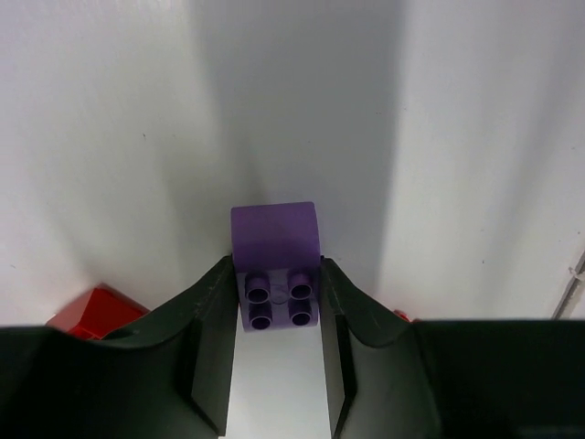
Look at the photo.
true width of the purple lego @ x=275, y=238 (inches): 1.2
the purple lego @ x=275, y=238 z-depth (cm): 13.1
